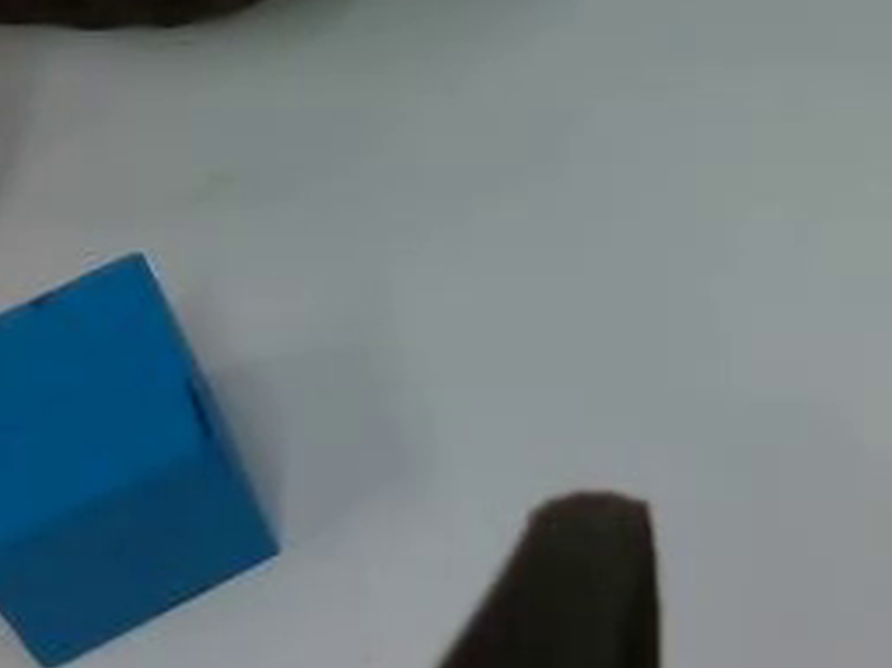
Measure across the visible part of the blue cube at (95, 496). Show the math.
Physical span ≈ 6.6 cm
Opposite edges: (8, 309), (151, 617)
Span in the image = √((151 − 8)² + (617 − 309)²) = 340 px
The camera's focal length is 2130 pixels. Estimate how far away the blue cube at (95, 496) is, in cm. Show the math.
Distance from the camera = focal length × physical span / span in the image = 2130 × 6.6 / 340 = 41.3 cm
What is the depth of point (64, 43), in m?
0.522
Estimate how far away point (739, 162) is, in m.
0.483
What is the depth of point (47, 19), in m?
0.521
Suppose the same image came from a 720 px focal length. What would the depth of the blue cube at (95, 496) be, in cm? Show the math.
Distance from the camera = focal length × physical span / span in the image = 720 × 6.6 / 340 = 14.0 cm
